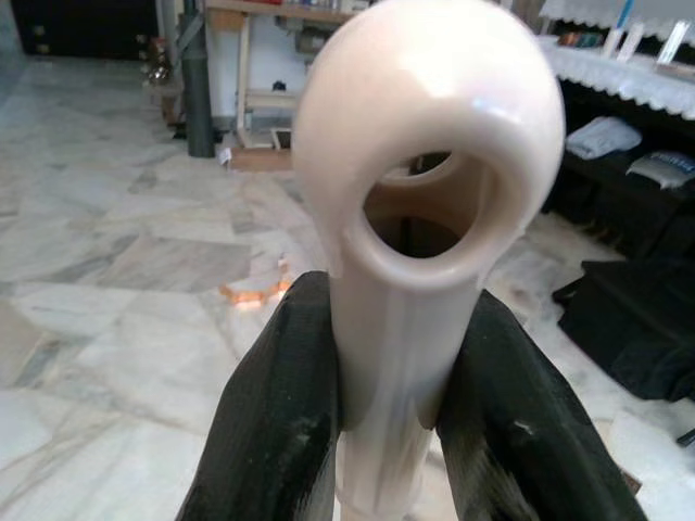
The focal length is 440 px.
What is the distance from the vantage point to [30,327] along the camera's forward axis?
1.08 m

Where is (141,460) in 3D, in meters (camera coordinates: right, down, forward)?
(-0.419, 0.398, 0.868)

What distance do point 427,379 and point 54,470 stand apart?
3.395 feet

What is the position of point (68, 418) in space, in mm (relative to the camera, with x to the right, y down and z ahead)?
(-592, 330, 911)

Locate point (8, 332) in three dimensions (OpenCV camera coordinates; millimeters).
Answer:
(-832, 175, 1056)

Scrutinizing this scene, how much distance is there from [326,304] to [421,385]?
2.0 centimetres

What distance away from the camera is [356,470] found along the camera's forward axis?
94 millimetres

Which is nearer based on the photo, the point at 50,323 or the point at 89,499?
the point at 89,499

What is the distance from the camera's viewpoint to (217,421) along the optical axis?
0.203ft

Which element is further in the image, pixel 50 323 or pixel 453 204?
pixel 50 323

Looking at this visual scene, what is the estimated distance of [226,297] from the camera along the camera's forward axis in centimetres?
127.3

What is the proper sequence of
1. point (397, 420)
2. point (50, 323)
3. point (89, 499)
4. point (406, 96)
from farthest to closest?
point (50, 323)
point (89, 499)
point (397, 420)
point (406, 96)

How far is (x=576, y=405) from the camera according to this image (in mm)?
62

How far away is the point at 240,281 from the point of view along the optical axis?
1.34 meters

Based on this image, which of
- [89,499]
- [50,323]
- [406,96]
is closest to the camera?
[406,96]

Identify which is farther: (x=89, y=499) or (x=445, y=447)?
(x=89, y=499)

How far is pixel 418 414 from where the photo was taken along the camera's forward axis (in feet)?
0.25

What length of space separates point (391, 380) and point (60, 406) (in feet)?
3.63

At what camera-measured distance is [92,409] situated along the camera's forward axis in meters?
0.93

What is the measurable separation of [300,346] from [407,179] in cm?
2.9

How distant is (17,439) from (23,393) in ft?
0.35

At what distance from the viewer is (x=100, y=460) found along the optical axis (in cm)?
85.7
